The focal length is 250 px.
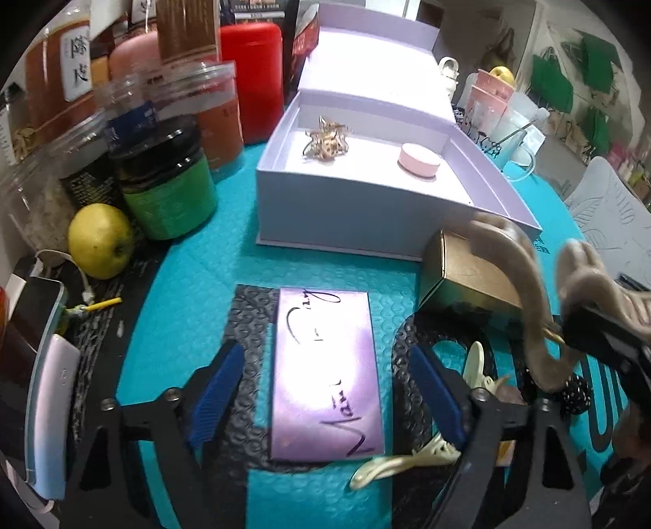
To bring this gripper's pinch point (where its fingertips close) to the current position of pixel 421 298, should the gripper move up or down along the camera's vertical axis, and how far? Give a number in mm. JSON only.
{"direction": "up", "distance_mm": 20}

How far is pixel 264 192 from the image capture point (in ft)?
0.444

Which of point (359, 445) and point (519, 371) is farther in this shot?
point (519, 371)

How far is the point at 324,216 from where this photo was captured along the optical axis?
0.149 m

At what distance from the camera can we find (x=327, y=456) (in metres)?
0.086

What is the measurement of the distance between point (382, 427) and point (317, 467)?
37 mm

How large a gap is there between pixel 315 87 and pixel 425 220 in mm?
242

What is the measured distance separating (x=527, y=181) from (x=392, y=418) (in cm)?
50.8

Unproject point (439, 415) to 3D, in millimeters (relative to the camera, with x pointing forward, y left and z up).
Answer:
(75, -43, -52)

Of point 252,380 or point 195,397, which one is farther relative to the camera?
point 252,380

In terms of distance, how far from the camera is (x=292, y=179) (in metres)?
0.129

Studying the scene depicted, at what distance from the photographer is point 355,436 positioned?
0.304 feet

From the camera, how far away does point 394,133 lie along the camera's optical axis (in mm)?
294

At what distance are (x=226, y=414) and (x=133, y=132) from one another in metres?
0.229

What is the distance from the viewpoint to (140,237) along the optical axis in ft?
0.504

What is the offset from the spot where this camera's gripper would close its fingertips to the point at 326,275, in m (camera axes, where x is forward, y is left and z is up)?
(0.030, -0.002, 0.035)

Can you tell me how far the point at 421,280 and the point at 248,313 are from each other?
4.51 inches

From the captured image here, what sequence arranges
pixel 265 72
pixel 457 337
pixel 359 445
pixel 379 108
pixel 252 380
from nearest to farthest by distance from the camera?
1. pixel 359 445
2. pixel 252 380
3. pixel 457 337
4. pixel 265 72
5. pixel 379 108

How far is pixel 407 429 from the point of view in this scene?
109 millimetres

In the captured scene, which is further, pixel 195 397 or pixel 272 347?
pixel 272 347

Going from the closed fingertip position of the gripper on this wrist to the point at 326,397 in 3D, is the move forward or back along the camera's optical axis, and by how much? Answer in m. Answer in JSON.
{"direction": "back", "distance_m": 0.029}

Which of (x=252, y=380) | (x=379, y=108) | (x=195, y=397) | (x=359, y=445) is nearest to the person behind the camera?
(x=195, y=397)

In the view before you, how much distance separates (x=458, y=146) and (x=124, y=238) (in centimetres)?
37.6

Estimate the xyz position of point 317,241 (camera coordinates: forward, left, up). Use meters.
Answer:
(0.166, 0.004, 0.023)

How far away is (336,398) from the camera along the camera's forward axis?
10.2 cm

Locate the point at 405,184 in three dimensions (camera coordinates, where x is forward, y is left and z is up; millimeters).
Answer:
(239, -85, 94)

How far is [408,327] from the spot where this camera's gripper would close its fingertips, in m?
0.054
